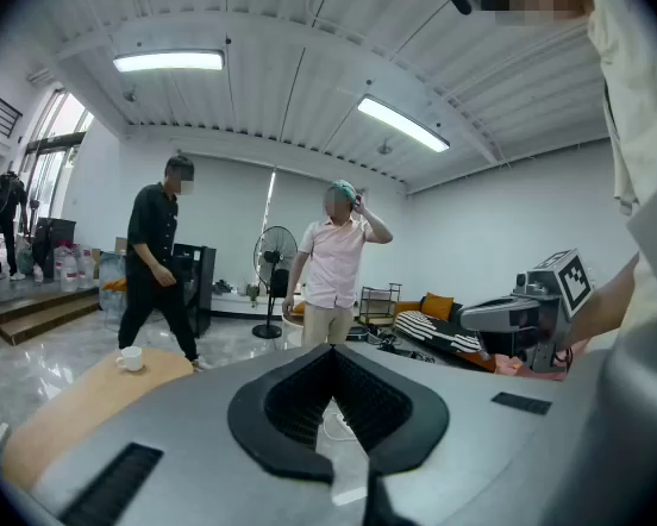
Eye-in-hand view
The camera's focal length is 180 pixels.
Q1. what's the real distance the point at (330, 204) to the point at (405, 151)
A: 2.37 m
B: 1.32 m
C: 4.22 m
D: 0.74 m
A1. A

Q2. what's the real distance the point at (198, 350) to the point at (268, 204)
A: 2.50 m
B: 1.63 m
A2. A

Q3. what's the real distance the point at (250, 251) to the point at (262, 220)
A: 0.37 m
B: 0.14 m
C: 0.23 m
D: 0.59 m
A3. D

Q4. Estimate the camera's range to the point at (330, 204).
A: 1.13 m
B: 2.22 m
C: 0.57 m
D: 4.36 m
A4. A

